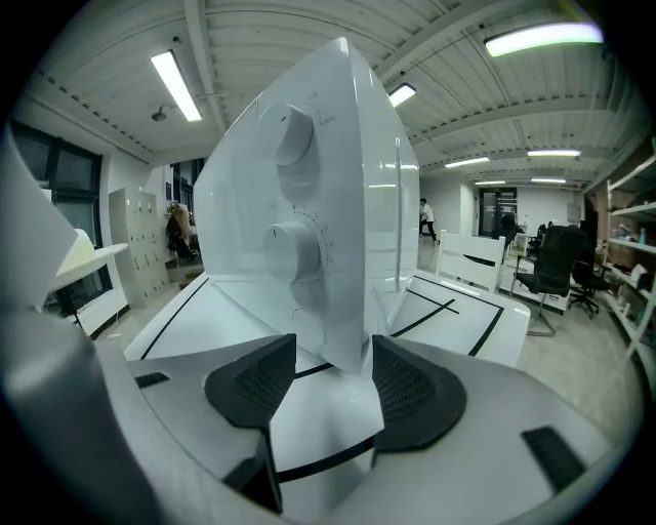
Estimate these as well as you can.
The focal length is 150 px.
Of point (370, 367) and point (213, 146), the one nearer the lens is point (370, 367).
Of point (223, 163) and point (271, 238), the one nearer the lens is point (271, 238).
Of point (282, 252) and point (197, 269), the one nearer the lens is point (282, 252).
In camera coordinates, point (219, 174) has a depth of five inches.
